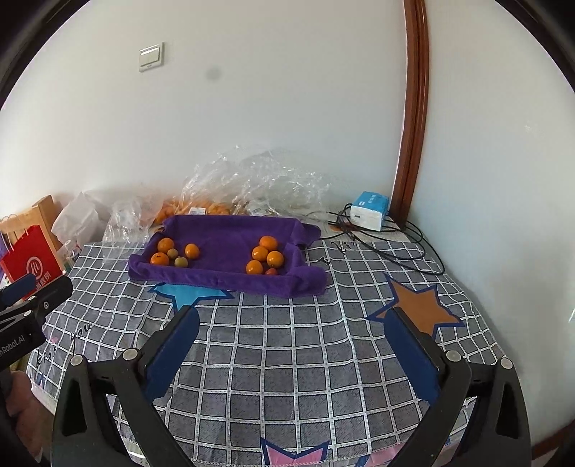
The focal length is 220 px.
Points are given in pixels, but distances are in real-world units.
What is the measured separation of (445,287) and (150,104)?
92.2 centimetres

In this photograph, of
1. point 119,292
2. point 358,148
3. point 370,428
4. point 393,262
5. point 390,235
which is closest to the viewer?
point 370,428

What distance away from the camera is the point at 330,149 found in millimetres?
608

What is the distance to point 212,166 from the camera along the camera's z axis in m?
0.55

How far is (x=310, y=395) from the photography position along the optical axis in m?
0.23

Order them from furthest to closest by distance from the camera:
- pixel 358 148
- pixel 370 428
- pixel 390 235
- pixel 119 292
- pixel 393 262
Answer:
pixel 358 148, pixel 390 235, pixel 393 262, pixel 119 292, pixel 370 428

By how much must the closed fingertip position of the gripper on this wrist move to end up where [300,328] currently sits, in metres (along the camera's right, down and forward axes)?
(0.012, 0.092, 0.193)

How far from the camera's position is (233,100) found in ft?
1.65

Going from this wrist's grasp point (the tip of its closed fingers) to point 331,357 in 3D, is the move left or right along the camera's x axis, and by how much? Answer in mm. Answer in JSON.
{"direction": "right", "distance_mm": 53}

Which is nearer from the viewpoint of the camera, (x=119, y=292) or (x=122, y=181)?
(x=119, y=292)

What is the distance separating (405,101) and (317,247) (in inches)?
21.53

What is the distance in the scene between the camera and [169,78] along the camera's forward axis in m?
0.43

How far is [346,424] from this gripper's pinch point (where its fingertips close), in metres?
0.20

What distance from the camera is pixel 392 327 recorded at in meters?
0.10

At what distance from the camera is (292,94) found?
20.15 inches

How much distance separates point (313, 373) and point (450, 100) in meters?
0.68

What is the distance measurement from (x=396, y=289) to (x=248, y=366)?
0.30 m

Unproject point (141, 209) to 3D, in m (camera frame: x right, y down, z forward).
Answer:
(-0.417, -0.097, 0.503)

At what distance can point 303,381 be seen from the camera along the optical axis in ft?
0.81

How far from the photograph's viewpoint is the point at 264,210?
1.856 feet

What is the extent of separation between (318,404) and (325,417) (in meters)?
0.02

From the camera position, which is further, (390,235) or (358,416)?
(390,235)

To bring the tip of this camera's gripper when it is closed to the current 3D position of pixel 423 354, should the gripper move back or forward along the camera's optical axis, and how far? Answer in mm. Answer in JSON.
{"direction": "back", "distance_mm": 62}

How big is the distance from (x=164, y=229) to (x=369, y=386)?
1.728 ft

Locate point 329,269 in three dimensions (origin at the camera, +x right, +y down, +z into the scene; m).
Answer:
(0.072, 0.048, 0.425)

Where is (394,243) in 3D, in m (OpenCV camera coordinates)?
(0.259, -0.005, 0.521)

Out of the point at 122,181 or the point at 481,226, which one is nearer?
the point at 481,226
